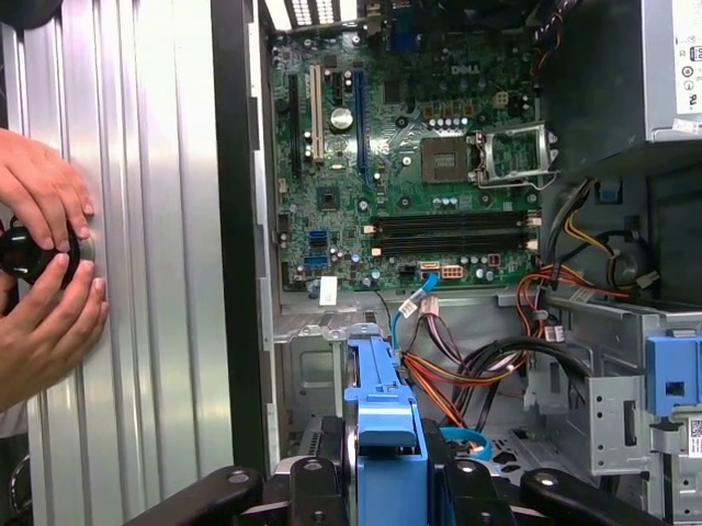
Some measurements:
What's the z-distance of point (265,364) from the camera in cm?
Approximately 25.9 cm
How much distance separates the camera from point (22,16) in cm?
Approximately 42.4 cm
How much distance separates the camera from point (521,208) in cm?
Approximately 40.3 cm
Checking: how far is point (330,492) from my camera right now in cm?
Approximately 9.7 cm
